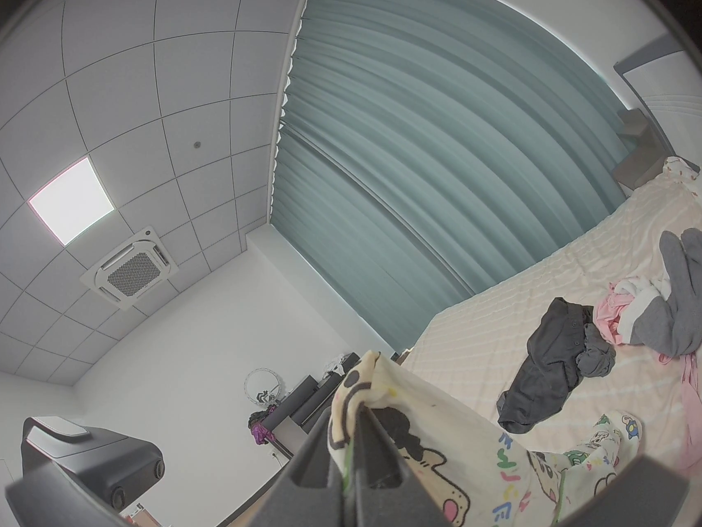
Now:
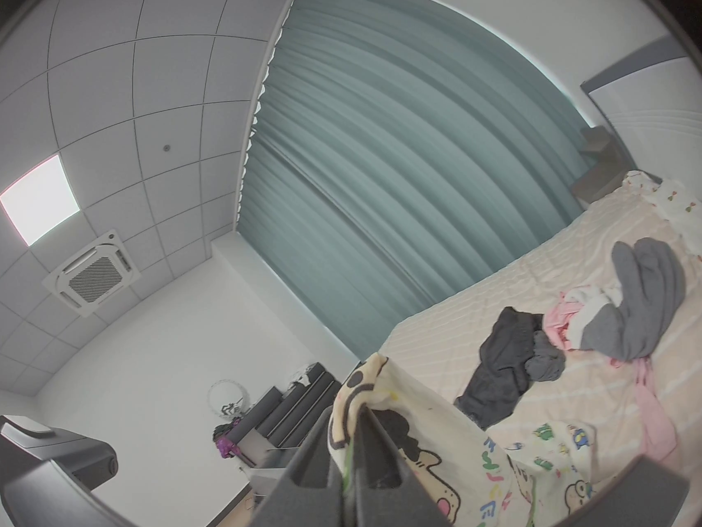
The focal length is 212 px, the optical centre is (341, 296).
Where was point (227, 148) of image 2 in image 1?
[257, 142]
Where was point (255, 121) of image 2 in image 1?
[283, 113]
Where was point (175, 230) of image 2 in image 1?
[210, 224]
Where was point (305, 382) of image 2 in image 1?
[340, 372]
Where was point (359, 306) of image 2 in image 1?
[396, 296]
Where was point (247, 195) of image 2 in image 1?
[280, 188]
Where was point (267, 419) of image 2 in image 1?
[302, 407]
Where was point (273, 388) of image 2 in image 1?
[309, 377]
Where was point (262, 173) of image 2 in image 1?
[293, 165]
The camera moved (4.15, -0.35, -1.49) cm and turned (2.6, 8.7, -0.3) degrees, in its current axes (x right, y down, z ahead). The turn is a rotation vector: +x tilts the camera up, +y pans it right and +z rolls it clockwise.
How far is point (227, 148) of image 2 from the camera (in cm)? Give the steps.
Match in image 1: (257, 142)
Lens distortion: too large to triangulate
Estimated depth ≈ 185.6 cm
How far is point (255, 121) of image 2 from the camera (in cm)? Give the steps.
Match in image 1: (283, 113)
Lens distortion: too large to triangulate
Estimated depth ≈ 174.8 cm
